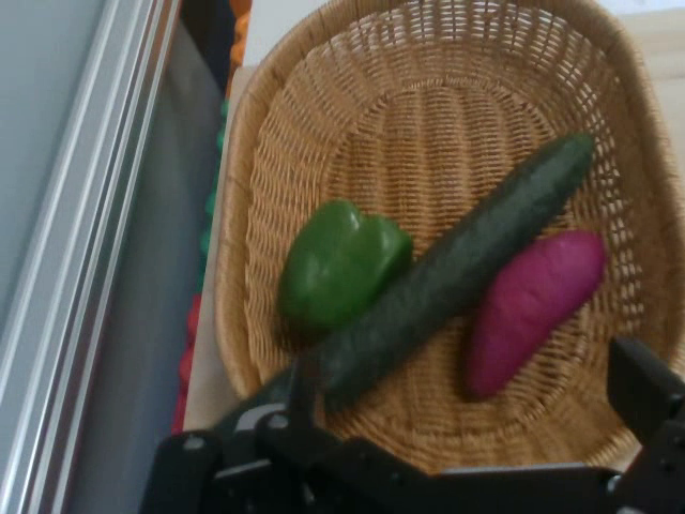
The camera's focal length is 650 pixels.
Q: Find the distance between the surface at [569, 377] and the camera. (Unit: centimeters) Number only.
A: 37.2
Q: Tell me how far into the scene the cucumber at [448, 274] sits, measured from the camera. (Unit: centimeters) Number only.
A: 35.5
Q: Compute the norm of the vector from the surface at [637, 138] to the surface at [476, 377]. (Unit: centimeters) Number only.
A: 16.7
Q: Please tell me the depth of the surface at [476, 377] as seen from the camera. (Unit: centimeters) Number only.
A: 36.7
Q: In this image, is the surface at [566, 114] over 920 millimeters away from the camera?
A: No.
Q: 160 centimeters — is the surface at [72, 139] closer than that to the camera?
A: Yes.
